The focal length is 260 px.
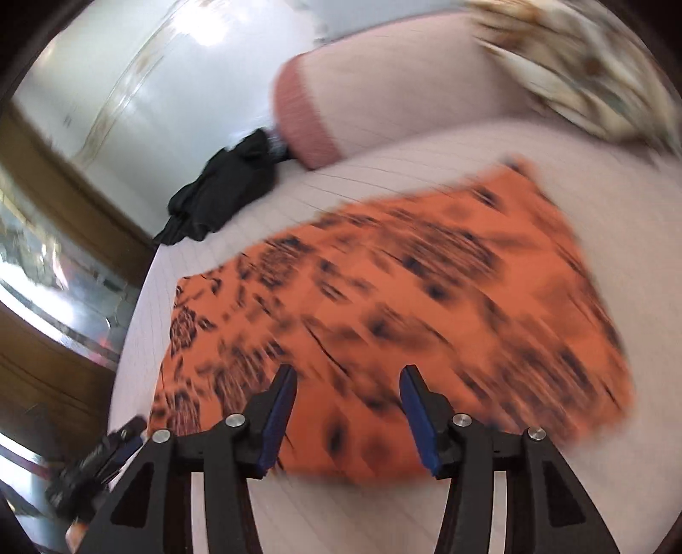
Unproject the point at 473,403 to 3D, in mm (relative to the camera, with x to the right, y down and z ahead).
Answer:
(77, 62, 134)

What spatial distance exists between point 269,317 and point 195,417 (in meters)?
0.135

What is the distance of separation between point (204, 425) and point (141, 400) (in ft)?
0.819

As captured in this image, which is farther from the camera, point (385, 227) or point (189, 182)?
point (189, 182)

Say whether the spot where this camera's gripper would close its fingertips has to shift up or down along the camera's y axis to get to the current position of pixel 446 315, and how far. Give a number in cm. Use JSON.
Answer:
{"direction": "up", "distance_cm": 2.6}

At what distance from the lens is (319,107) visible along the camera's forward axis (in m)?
0.344

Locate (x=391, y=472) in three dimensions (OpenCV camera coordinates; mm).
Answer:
(29, 109, 137)

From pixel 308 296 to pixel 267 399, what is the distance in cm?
14.6

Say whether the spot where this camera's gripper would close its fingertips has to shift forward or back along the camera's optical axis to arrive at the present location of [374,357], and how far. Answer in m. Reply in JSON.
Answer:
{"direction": "forward", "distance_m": 0.045}

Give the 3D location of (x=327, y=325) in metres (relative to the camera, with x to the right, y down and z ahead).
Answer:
(-0.014, 0.020, 0.202)

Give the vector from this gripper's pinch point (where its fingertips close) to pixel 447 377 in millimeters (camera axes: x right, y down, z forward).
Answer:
(63, 12, 21)

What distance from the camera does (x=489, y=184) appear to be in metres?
0.209

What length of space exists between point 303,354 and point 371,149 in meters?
0.357

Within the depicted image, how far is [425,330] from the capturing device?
17.0 centimetres

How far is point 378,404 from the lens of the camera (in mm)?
157

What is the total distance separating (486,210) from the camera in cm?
19.7

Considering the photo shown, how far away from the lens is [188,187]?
427 millimetres

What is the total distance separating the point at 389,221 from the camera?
24.0cm

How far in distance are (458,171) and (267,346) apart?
285 mm

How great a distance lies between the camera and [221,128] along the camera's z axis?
0.600 meters

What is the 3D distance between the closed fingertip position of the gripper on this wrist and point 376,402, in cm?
4.5

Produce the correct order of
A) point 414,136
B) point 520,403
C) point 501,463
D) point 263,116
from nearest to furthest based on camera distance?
point 501,463
point 520,403
point 414,136
point 263,116

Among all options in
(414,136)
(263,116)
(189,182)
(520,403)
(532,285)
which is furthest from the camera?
(189,182)

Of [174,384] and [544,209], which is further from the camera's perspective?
[174,384]

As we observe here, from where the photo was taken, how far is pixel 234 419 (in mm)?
74

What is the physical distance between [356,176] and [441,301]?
260 millimetres

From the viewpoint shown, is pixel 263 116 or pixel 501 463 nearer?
pixel 501 463
